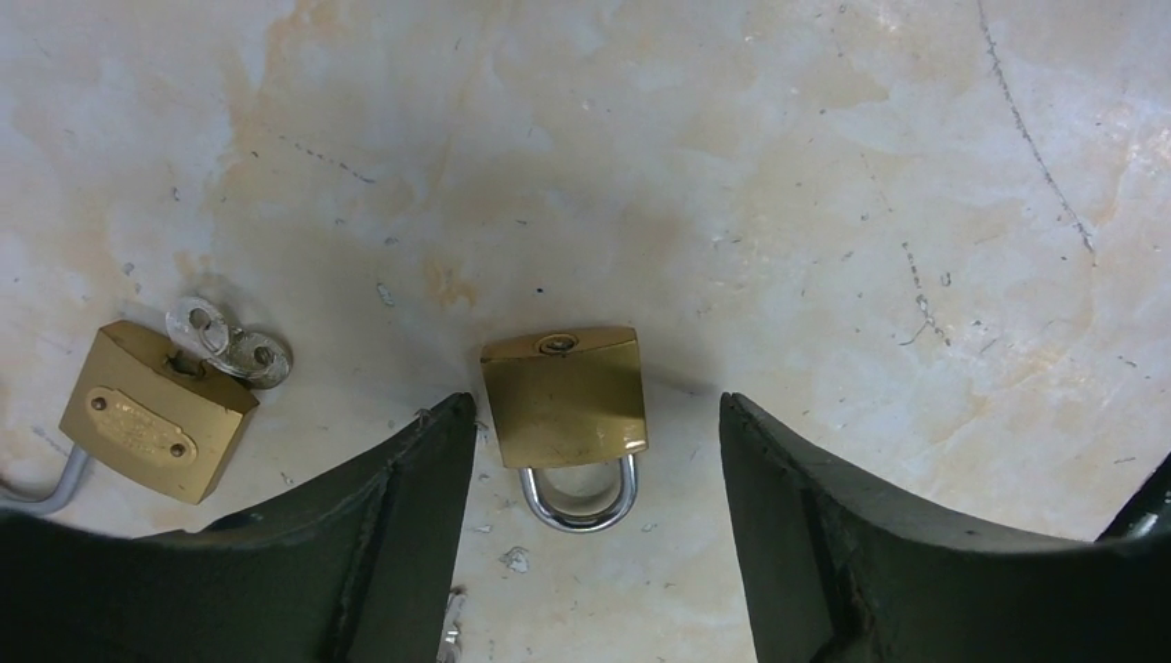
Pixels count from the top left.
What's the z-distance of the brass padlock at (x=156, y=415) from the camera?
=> 134 millimetres
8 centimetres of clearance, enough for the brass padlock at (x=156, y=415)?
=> yes
